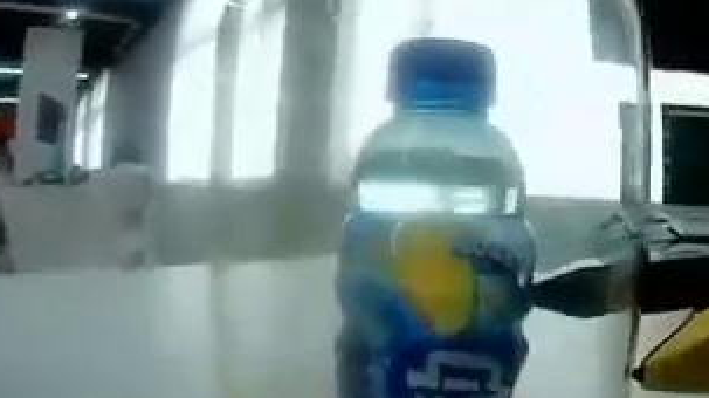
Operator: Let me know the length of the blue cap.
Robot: 3.4 cm.
